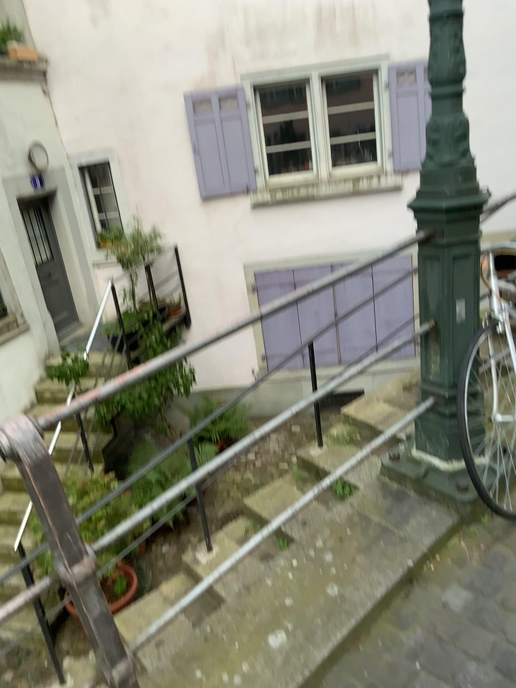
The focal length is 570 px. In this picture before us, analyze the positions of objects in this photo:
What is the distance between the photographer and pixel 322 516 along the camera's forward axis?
209 cm

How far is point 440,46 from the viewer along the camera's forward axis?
168cm

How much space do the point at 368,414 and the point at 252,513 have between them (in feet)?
4.03

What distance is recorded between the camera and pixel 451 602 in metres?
1.73

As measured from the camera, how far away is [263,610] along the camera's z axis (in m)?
1.75

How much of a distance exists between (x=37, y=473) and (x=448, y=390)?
1.42 metres

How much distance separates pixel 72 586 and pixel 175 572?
9.12 feet

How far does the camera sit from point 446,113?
1.74 m

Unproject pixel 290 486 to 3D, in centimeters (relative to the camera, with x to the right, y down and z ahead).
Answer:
(22, 101, 398)

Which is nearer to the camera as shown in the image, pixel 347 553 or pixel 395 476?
pixel 347 553

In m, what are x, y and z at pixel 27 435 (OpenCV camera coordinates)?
(-0.43, 0.17, 1.06)

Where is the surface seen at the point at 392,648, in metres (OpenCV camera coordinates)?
(0.38, 0.87, 1.62)

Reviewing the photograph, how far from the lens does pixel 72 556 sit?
3.77 ft

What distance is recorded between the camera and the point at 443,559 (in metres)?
1.88

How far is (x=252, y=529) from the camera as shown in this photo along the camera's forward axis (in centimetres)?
381

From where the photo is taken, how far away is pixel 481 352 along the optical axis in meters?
2.05

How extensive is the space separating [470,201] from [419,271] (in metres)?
0.28

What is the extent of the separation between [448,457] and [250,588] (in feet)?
2.80

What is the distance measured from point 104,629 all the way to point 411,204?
1.48m
